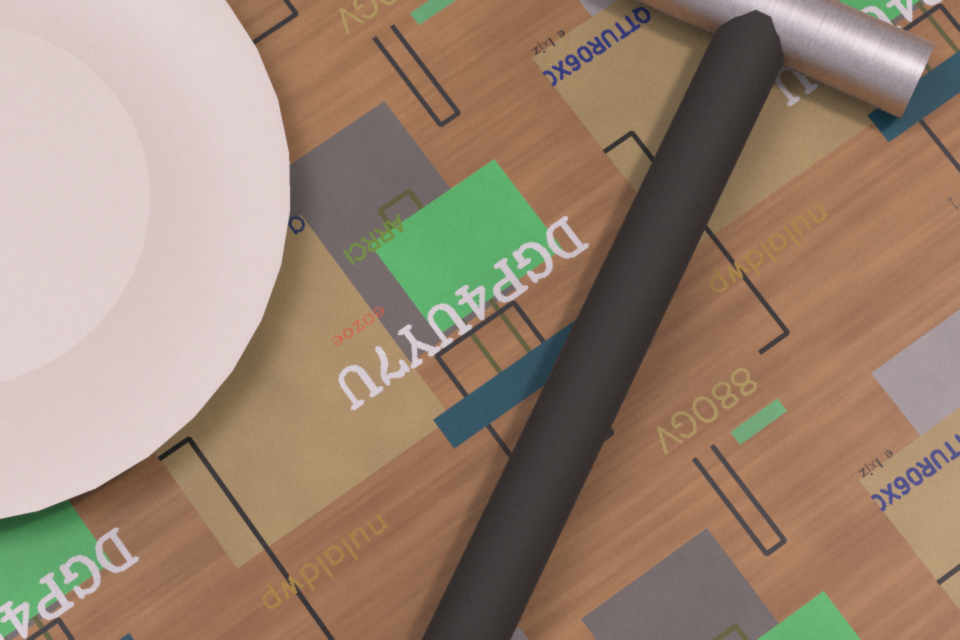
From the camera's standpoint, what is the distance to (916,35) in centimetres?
87.0

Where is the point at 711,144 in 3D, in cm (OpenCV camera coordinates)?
(7.5, -5.7, 85.3)

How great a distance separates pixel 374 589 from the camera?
84.0cm

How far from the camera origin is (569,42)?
0.889 m

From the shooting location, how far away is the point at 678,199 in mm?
848

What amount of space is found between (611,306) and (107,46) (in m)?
0.191

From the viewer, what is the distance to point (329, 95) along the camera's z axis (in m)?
0.884

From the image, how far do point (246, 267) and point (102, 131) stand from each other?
71mm

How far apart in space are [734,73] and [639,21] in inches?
1.87

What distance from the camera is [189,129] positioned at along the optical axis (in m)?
0.870

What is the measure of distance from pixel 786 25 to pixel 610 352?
0.411ft

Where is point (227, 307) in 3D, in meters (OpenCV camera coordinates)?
(-0.081, -0.004, 0.850)

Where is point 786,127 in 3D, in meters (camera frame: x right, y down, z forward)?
(0.102, -0.064, 0.882)

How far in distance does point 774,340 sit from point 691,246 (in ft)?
0.140

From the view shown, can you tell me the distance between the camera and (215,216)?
2.823 feet

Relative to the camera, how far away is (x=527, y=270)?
0.868 meters

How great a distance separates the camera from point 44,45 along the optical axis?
2.898 ft

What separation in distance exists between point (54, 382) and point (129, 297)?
0.121 feet
